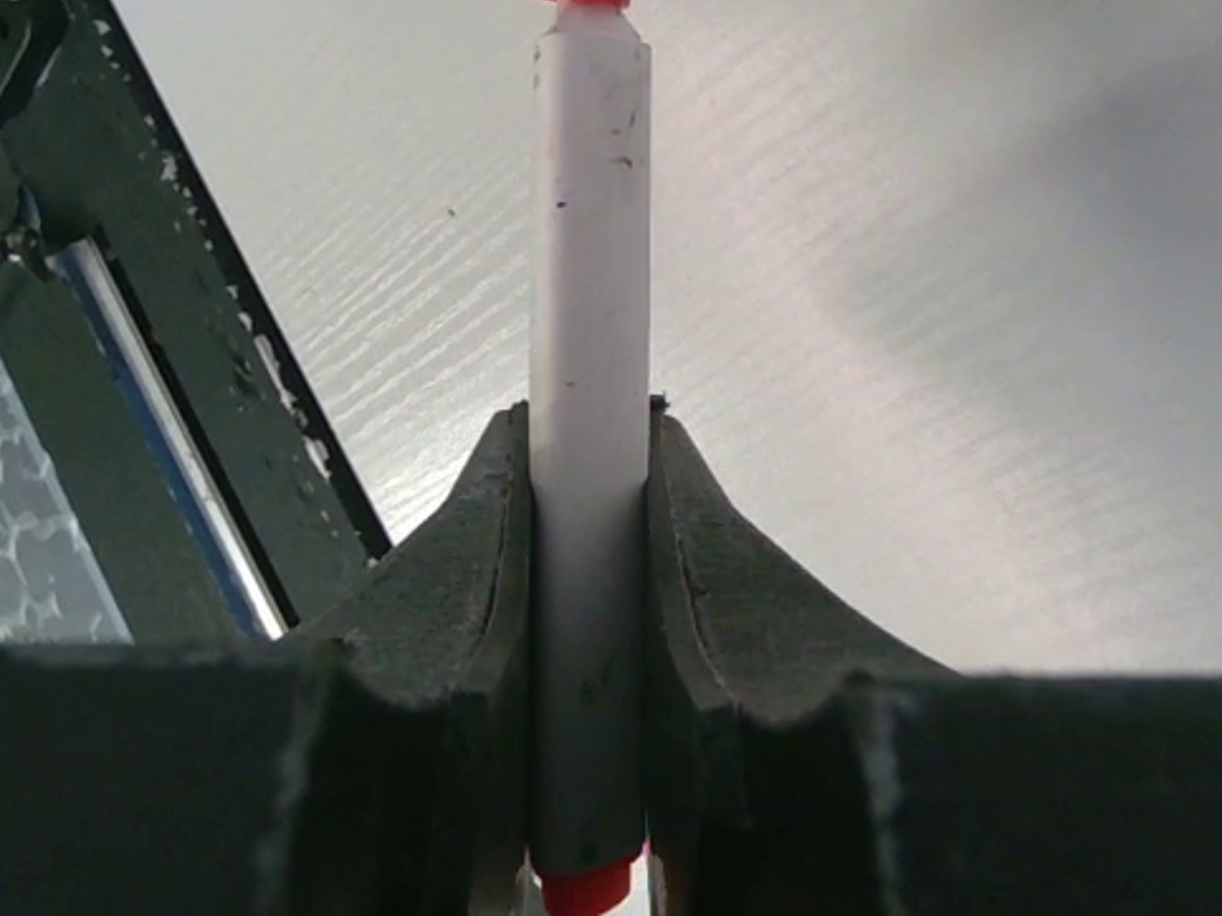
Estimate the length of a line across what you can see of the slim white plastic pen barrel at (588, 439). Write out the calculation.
Actual size ≈ 1.2 cm
Endpoints: (530, 439), (648, 439)
Size in pixels = 648 - 530 = 118 px
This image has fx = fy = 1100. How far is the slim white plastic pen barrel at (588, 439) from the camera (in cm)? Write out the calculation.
Depth = focal length * actual size / size in pixels = 1100 * 1.2 / 118 = 11.2 cm
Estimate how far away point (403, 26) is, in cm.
22.1
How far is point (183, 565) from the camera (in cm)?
30.5
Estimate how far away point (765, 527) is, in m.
0.20
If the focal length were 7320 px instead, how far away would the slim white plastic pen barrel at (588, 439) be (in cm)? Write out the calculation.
Depth = focal length * actual size / size in pixels = 7320 * 1.2 / 118 = 74.4 cm
